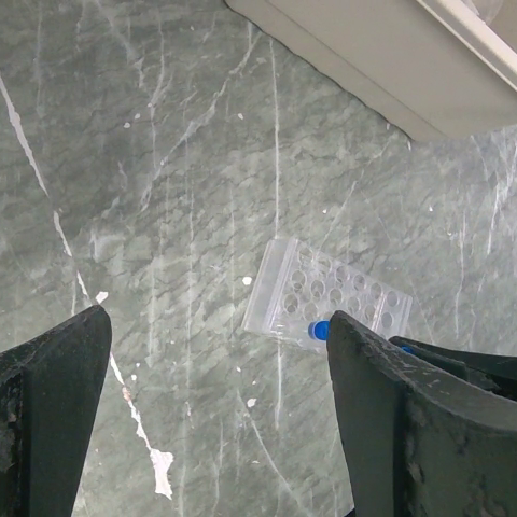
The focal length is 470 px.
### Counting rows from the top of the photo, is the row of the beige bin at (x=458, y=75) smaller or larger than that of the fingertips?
smaller

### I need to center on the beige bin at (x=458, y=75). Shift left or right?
right

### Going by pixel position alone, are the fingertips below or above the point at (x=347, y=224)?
below

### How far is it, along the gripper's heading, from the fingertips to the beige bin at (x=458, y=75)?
23.4 centimeters

